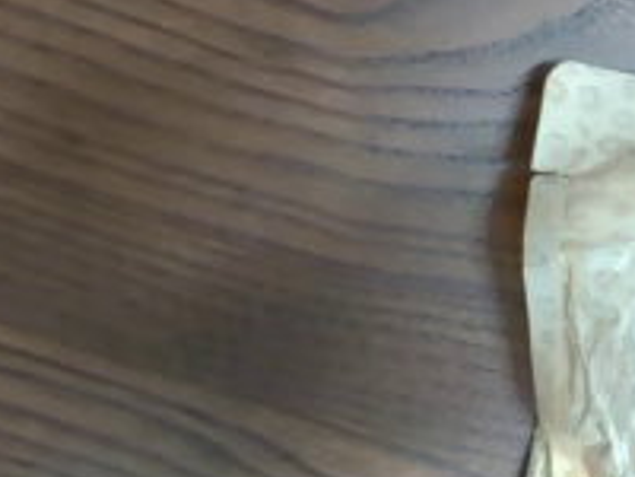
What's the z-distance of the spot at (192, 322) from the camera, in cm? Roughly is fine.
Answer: Depth: 26 centimeters.
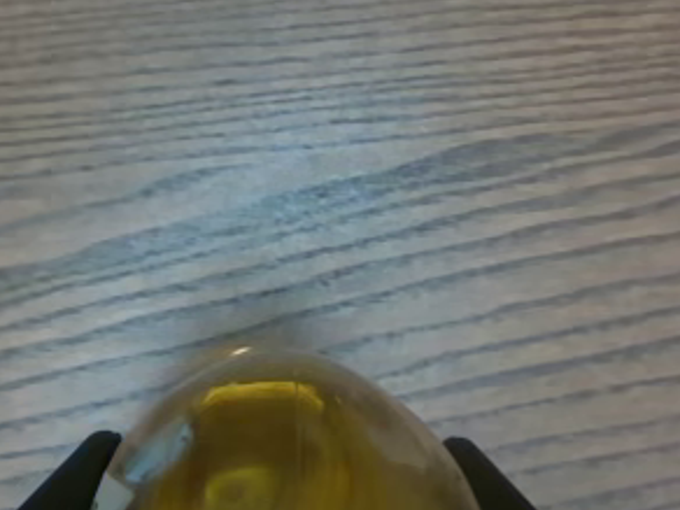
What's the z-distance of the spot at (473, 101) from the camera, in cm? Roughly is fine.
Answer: Depth: 23 centimeters.
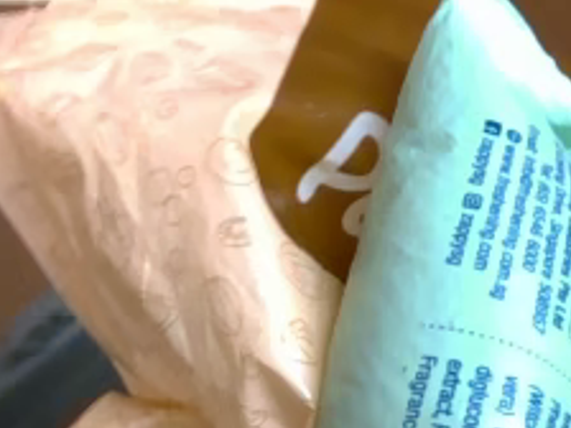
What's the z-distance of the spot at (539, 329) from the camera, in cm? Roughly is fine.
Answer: Depth: 7 centimeters.
